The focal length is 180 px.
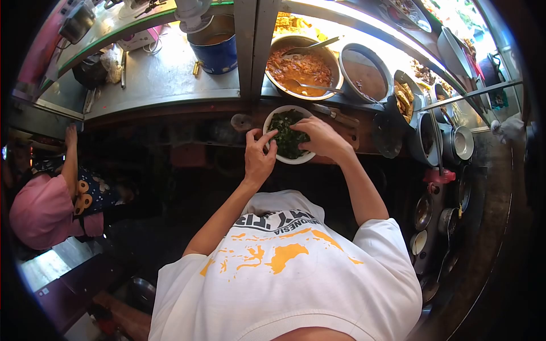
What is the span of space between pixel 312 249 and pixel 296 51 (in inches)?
20.94

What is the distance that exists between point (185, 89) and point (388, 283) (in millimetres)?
666

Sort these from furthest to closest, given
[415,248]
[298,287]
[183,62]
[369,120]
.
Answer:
[415,248] > [369,120] > [183,62] > [298,287]

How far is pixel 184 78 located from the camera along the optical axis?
1.562 feet

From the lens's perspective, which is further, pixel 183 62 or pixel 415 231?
pixel 415 231

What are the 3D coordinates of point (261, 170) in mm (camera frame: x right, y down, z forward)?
(-21, 9, 369)

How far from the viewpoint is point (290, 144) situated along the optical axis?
45.4cm

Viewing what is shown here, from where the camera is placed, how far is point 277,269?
0.658ft

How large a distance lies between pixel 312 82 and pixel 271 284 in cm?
50.9

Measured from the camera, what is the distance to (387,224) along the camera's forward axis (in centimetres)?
29.4

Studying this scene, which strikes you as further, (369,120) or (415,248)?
(415,248)

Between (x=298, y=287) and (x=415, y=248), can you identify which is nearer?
(x=298, y=287)

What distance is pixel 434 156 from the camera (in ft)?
1.741

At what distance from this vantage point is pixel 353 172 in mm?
315

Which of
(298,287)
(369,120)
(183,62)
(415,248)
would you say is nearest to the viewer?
(298,287)

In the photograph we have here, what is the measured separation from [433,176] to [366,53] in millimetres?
825

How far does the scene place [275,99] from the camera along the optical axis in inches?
19.79

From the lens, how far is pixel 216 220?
0.354 meters

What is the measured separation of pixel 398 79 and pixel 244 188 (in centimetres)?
75.7

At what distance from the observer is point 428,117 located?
1.877 feet

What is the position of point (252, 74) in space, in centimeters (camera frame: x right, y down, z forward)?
(-4.3, -21.4, 36.6)

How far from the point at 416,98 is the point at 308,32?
0.538 m

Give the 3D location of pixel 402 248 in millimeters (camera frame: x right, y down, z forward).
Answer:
(234, 147, 220)
